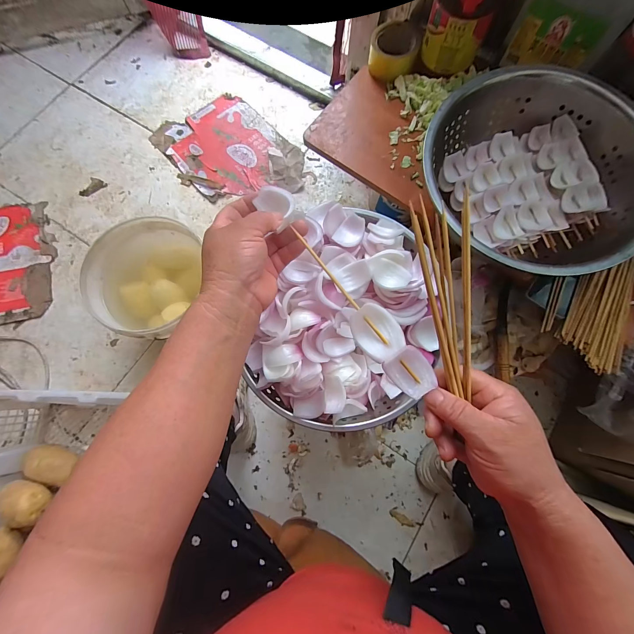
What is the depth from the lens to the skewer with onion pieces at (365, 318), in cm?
27.1
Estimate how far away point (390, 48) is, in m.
0.560
